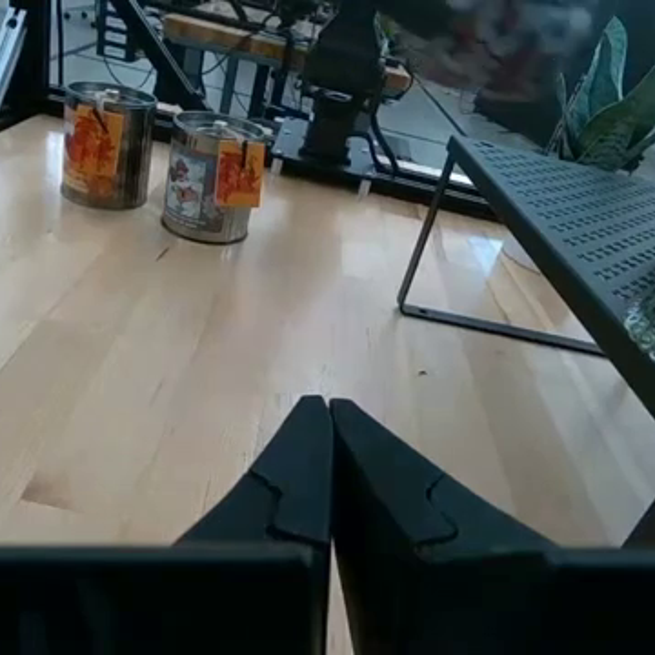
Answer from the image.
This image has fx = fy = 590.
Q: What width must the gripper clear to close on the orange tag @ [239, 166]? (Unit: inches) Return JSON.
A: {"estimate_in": 1.4}
